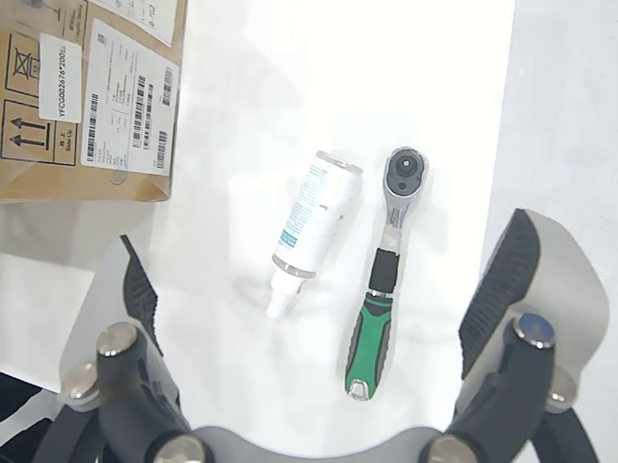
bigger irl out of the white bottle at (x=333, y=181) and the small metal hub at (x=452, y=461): the white bottle
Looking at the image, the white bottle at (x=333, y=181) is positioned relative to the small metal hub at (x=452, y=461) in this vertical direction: up.
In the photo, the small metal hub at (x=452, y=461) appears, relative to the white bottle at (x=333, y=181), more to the right.
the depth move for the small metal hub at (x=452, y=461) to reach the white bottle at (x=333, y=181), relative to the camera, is farther
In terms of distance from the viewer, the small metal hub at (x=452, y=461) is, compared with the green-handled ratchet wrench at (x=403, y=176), closer.
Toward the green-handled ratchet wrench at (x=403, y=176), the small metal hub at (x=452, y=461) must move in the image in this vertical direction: up.
